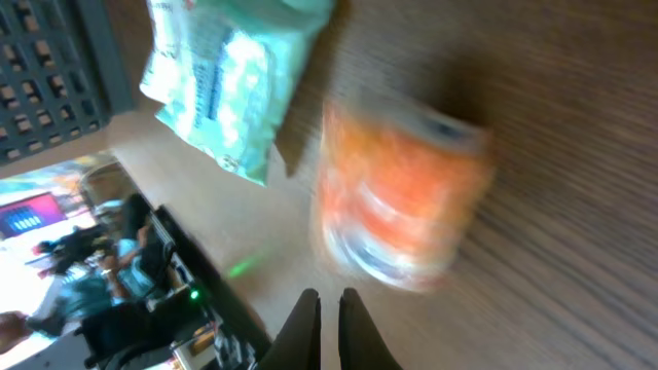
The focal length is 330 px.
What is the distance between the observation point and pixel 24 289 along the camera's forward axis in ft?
7.317

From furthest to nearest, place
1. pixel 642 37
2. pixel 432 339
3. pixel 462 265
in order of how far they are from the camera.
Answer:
pixel 432 339
pixel 462 265
pixel 642 37

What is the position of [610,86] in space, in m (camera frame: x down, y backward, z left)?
(-0.025, -0.085, -0.073)

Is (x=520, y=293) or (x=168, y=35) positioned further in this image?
(x=168, y=35)

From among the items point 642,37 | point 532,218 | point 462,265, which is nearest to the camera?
point 642,37

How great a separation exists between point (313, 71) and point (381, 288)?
0.127 m

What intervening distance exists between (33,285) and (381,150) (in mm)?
3028

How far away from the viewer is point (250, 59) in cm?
15.0

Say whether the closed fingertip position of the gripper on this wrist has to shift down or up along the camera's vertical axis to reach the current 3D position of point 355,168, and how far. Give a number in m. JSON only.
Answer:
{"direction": "up", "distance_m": 0.041}

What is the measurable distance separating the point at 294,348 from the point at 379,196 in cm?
6.5

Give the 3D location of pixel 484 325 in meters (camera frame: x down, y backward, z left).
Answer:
(0.063, -0.148, -0.071)

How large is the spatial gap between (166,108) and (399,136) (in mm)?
168

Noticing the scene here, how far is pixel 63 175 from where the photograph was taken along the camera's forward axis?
2.189 meters

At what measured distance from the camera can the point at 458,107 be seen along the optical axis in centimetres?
11.8

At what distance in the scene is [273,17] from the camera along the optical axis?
14.2 cm

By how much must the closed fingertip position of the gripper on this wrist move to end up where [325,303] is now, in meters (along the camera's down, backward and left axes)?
(0.057, -0.163, 0.000)

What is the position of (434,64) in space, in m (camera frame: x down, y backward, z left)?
(-0.043, -0.119, -0.039)

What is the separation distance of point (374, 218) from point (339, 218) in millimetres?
17

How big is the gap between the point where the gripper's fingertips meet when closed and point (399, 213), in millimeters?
40

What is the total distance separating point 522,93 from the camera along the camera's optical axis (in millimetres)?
101

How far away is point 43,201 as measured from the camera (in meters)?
2.130

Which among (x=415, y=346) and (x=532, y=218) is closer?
(x=532, y=218)

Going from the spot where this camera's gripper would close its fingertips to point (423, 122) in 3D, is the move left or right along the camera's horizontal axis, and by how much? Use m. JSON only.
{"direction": "right", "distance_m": 0.030}

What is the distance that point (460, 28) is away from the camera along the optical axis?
10.7 cm

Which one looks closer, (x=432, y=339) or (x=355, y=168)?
(x=355, y=168)

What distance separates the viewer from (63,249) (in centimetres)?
195.8

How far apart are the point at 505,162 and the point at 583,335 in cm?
6.7
